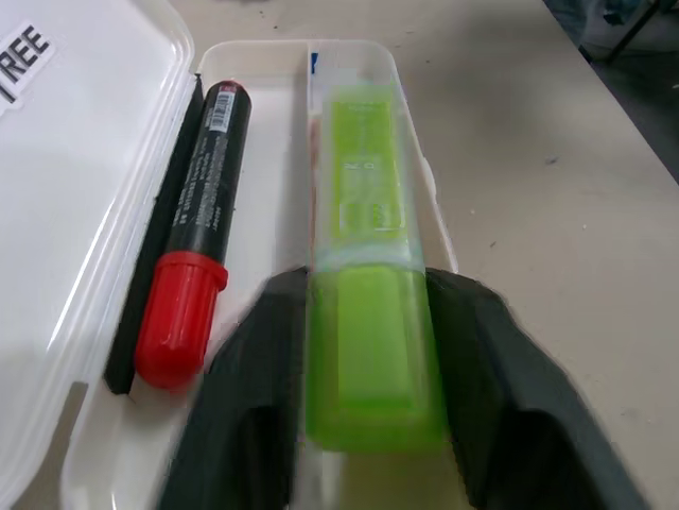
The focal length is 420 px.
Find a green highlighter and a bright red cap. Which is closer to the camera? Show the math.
Green highlighter: at (373, 381), depth ≈ 7.7 cm
Bright red cap: at (189, 281), depth ≈ 10.4 cm
Depths: 7.7 < 10.4
Closer to the camera: green highlighter
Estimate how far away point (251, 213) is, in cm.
13.8
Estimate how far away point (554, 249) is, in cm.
13.6
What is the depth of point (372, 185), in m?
0.12
